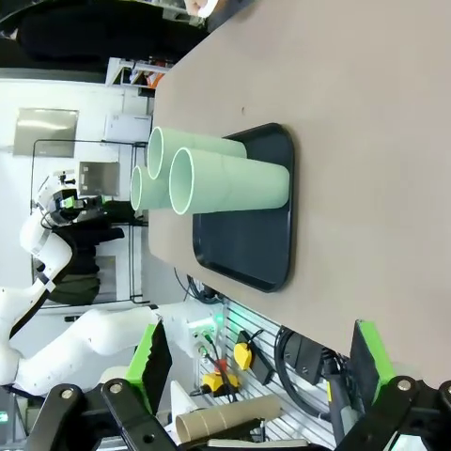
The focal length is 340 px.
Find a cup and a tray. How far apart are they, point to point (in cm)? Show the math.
Cup: at (209, 182), depth ≈ 40.7 cm
Tray: at (244, 246), depth ≈ 60.3 cm
Difference in the image plane ≈ 9.2 cm
Depth difference = 60.3 − 40.7 = 19.6 cm
Total distance = √(difference in the image plane² + depth difference²) = √(9.2² + 19.6²) = 21.7 cm
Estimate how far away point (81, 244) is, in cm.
364.7
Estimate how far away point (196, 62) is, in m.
0.784
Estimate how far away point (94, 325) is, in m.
0.810
